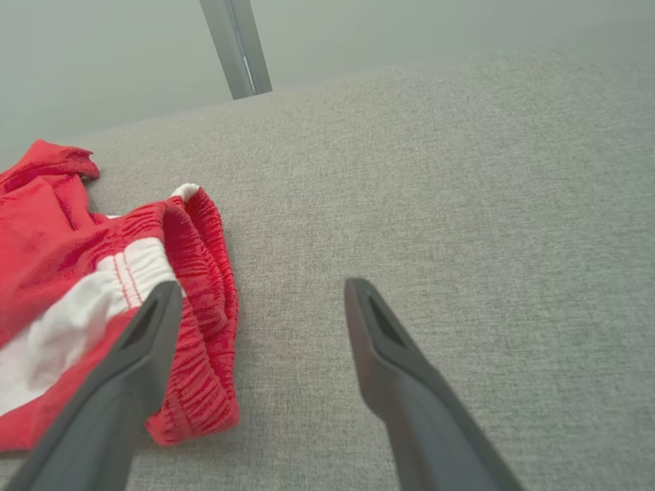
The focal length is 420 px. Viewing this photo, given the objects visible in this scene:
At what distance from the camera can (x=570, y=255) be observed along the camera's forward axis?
20.0 centimetres

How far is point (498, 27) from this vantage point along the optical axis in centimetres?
66.2

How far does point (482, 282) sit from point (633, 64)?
0.226 m

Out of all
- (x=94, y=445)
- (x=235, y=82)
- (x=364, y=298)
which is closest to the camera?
(x=94, y=445)

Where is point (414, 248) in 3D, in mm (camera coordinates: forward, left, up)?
(214, -41, -1)

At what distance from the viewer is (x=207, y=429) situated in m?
0.134

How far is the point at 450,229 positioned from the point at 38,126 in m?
0.857

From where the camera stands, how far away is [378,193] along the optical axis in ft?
0.813

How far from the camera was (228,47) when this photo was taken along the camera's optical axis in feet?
2.193

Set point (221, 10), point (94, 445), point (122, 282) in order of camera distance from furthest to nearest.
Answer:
point (221, 10) > point (122, 282) > point (94, 445)

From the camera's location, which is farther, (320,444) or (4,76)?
(4,76)

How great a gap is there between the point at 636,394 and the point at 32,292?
223mm

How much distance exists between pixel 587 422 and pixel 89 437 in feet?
0.512

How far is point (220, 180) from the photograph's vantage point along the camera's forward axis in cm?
28.6

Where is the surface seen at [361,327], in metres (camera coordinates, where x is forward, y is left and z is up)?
(0.094, -0.007, -0.018)

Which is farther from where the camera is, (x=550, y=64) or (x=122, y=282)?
(x=550, y=64)

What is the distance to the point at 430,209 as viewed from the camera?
0.761 feet

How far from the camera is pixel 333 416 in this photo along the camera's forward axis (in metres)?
0.161

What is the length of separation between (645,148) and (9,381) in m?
0.337

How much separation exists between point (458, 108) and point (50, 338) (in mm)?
280

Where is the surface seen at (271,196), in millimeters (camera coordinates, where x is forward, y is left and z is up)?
(261, 35, 31)

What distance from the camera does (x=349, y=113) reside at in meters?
0.328

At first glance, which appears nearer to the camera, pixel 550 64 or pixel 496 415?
pixel 496 415
